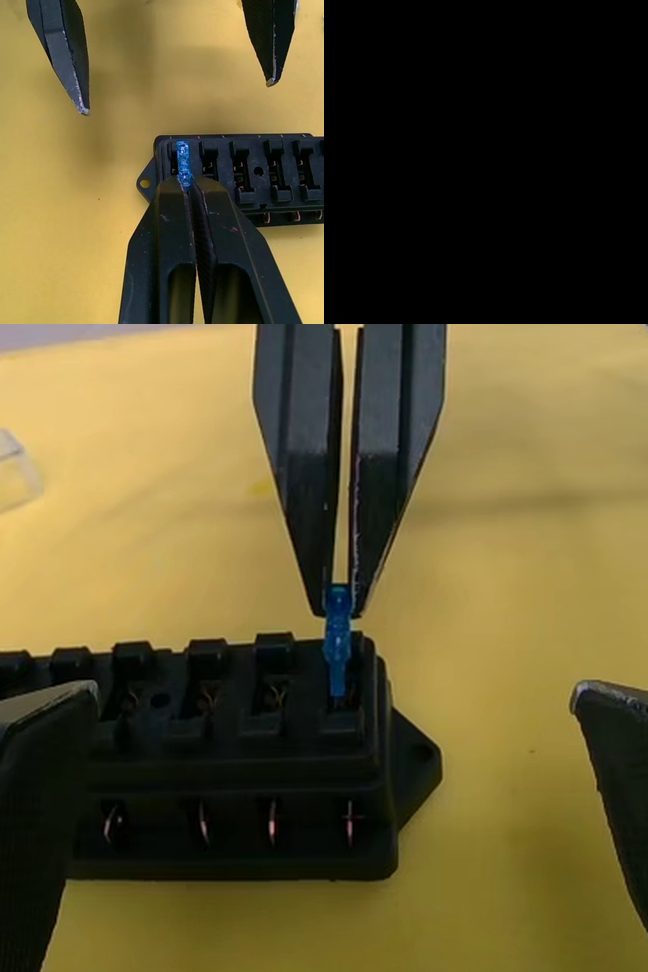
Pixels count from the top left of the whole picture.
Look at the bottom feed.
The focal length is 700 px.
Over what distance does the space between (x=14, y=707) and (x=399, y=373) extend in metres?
0.087

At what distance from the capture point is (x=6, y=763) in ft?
0.225

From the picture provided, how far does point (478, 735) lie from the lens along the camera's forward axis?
16.0 centimetres

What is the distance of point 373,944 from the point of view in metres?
0.126

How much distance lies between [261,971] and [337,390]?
0.105 m

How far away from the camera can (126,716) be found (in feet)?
0.447

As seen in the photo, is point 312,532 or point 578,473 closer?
point 312,532

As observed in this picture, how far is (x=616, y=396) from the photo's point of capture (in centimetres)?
29.4

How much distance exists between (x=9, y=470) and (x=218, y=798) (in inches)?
8.96

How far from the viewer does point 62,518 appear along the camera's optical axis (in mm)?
272

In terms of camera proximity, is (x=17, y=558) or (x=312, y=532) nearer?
(x=312, y=532)

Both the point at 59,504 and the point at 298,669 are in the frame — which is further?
the point at 59,504

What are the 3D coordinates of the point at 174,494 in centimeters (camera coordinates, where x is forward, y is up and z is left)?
(27.3, 6.0, 5.9)

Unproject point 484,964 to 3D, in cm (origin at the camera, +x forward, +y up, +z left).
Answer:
(11.8, -5.2, -2.6)

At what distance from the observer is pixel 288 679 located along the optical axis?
0.139 metres

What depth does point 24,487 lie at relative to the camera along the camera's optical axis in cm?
28.8

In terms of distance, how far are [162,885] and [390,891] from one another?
4.6 centimetres
